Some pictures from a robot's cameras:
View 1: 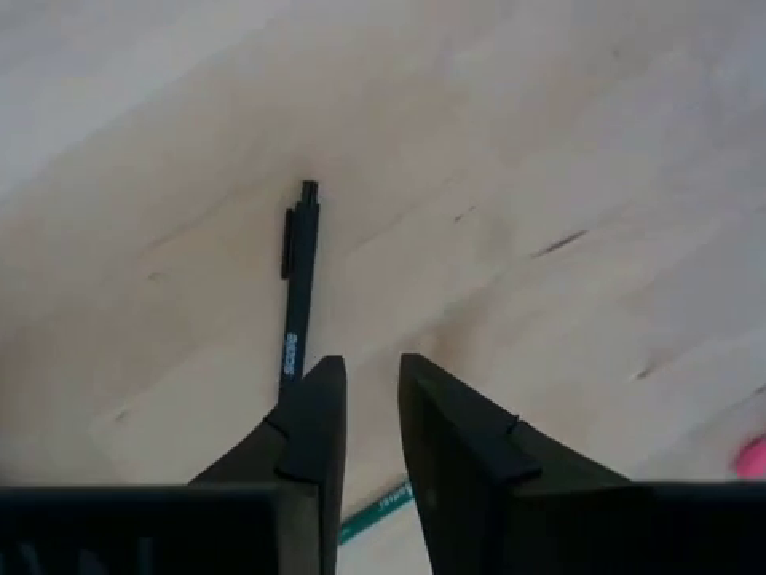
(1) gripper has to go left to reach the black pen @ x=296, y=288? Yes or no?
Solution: yes
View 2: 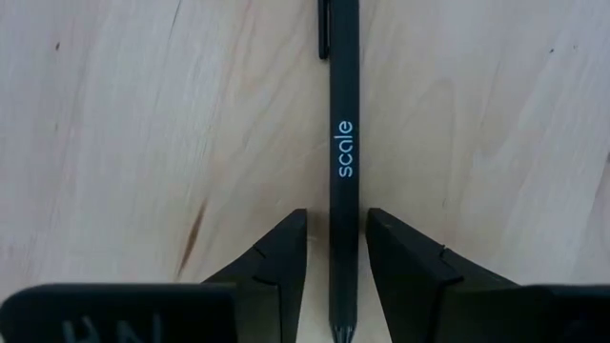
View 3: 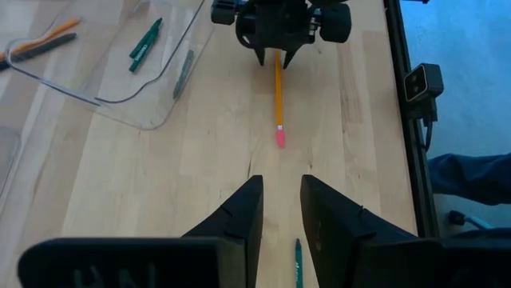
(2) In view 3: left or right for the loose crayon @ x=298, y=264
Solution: right
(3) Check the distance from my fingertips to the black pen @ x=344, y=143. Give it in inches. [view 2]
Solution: 1.3 inches
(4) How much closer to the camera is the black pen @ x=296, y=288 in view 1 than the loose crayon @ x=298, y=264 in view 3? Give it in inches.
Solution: 4.2 inches
